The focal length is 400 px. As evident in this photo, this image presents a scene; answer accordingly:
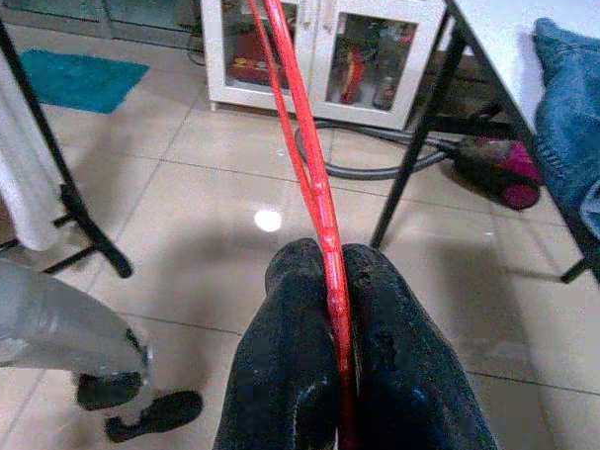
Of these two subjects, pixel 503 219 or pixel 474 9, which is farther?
pixel 503 219

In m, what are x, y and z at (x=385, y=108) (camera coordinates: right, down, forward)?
(0.293, -0.404, 1.376)

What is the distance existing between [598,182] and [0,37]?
0.870 metres

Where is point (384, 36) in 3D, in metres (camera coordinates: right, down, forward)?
(0.260, -0.587, 1.231)

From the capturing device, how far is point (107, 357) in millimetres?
470

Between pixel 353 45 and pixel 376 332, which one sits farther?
pixel 353 45

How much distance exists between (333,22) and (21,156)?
90.1cm

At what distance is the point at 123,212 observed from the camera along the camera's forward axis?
3.671 feet

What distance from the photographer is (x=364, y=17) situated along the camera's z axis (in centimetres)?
120.6

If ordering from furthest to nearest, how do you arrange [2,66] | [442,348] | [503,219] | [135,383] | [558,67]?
1. [503,219]
2. [2,66]
3. [135,383]
4. [558,67]
5. [442,348]

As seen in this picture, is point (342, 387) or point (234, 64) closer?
point (342, 387)

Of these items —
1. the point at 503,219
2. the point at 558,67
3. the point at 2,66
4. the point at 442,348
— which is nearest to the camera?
the point at 442,348

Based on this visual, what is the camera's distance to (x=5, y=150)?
689mm

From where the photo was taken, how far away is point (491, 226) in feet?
3.843

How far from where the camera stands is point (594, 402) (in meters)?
0.873

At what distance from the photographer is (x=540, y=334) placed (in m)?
0.956

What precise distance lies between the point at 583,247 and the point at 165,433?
765 millimetres

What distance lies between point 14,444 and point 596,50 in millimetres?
1053

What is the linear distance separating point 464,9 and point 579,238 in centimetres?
39.0

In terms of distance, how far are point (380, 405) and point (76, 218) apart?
1.096m

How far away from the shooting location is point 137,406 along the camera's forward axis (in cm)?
59.9

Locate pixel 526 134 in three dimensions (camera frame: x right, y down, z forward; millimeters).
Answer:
(202, -81, 355)

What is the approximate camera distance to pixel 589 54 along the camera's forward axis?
1.273 feet
